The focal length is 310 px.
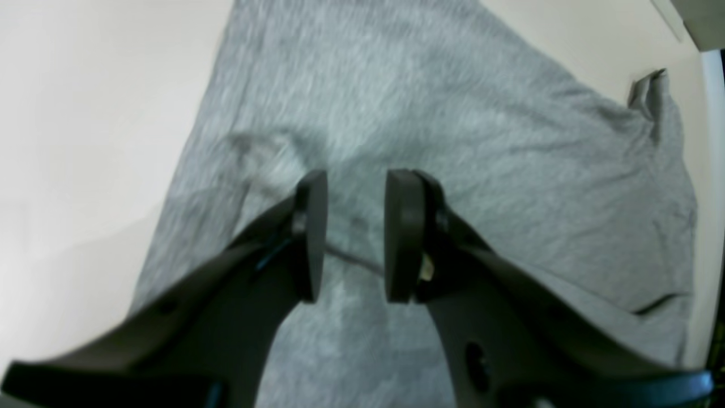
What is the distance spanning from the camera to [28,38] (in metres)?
0.13

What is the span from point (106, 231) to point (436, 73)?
0.23m

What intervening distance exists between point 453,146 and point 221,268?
20.8 cm

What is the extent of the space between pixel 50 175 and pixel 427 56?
0.23 m

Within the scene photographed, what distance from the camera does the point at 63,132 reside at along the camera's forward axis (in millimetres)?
140

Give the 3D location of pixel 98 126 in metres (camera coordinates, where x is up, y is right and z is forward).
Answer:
(0.039, -0.129, 0.145)

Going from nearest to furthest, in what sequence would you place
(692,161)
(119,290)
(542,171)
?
(119,290) → (542,171) → (692,161)

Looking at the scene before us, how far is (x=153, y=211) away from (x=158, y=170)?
21 millimetres

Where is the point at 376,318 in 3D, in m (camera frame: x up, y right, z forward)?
(-0.076, 0.006, 0.211)

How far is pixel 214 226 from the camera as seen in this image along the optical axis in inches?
6.55

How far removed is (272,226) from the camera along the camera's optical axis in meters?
0.09

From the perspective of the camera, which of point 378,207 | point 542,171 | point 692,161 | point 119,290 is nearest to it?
point 119,290

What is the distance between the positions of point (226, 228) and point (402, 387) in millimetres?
165

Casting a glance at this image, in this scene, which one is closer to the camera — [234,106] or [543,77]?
[234,106]

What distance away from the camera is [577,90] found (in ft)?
1.03

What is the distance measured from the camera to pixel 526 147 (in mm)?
281

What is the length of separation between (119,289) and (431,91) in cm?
22.8

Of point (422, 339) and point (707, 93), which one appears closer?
point (422, 339)

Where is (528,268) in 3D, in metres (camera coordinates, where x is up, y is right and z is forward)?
(-0.056, 0.146, 0.279)

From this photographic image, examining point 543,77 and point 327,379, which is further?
point 543,77

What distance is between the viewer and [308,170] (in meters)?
0.19

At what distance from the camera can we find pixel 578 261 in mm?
317

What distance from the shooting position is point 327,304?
0.641 feet
